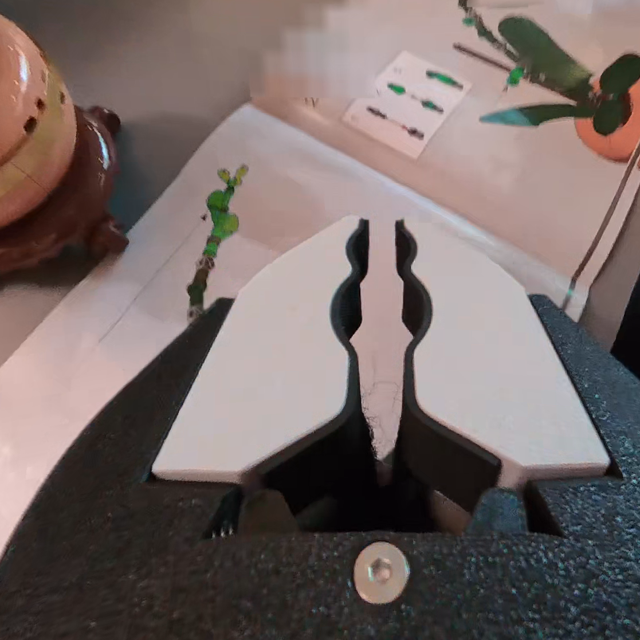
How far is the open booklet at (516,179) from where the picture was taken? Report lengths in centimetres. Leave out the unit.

19.0

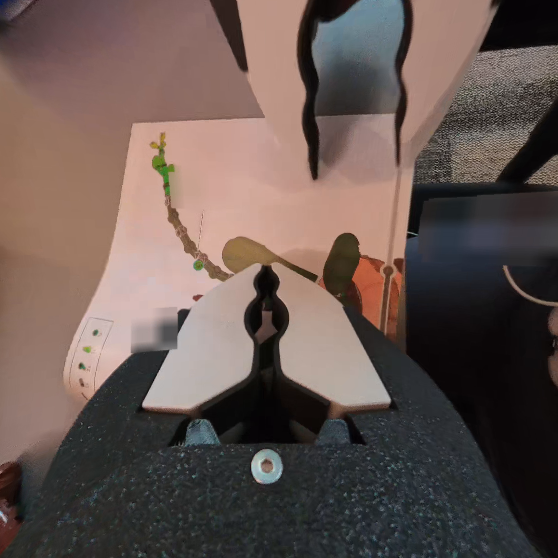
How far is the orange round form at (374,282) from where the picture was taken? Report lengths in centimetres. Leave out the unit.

13.6

